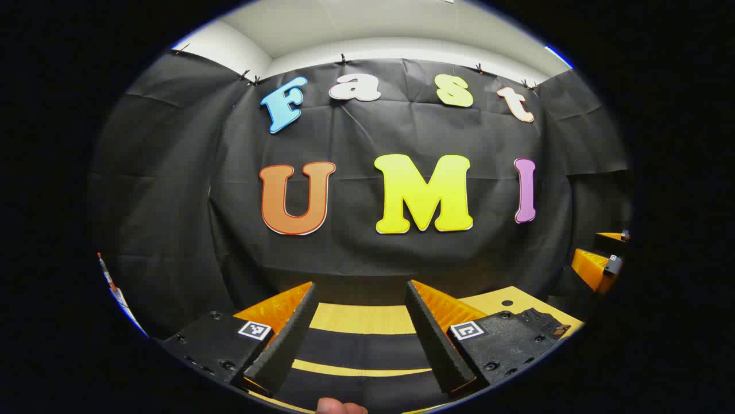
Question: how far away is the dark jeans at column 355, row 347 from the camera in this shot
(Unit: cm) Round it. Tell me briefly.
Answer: 35 centimeters or so.

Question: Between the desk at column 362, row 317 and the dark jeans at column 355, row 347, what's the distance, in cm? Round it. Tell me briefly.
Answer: That's roughly 17 centimeters.

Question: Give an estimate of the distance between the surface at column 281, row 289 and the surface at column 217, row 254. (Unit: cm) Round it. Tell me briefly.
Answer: About 34 centimeters apart.

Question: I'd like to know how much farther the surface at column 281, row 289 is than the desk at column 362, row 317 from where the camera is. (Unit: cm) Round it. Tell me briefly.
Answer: Just about 9 centimeters.

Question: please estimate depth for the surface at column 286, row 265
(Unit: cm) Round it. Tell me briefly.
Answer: It's about 57 centimeters away.

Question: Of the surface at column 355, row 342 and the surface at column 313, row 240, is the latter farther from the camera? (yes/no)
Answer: Yes

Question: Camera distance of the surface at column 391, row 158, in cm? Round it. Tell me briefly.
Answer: About 57 centimeters from the camera.

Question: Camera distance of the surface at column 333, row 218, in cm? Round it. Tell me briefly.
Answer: Looks like 58 centimeters.

